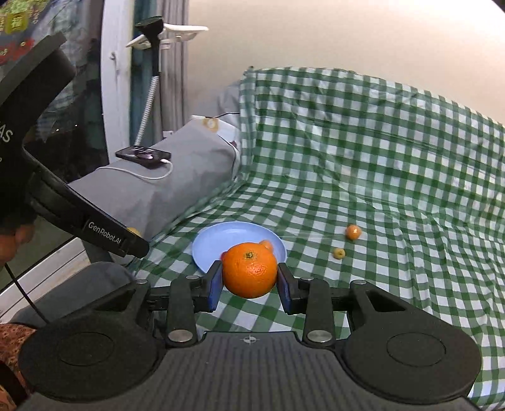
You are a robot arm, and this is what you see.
(1) To carry something from the orange fruit at (249, 266) over to the phone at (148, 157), which direction in the camera image does the arm travel, left or right?
Solution: left
(2) If the phone shifted slightly left in the frame, would the horizontal distance between the phone and the orange fruit at (249, 266) shrink?
Solution: no
(3) If the photo were a map with north at the top, would the orange fruit at (249, 266) be south of the phone?
Solution: yes
(4) Once the picture is rotated 180 degrees, which would have the larger top-origin y pixel value, the phone or the orange fruit at (249, 266)?
Solution: the phone
